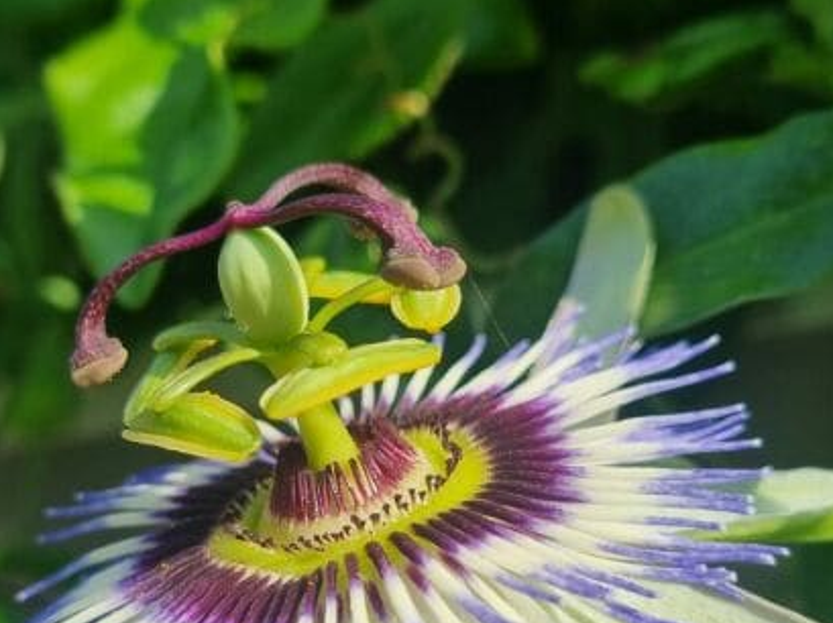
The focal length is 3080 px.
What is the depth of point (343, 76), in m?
0.24
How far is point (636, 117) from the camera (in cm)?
23.4
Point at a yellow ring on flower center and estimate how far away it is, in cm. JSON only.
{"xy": [361, 524], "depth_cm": 21.3}
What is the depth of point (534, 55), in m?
0.24
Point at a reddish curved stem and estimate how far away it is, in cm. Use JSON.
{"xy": [275, 210], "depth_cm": 21.7}
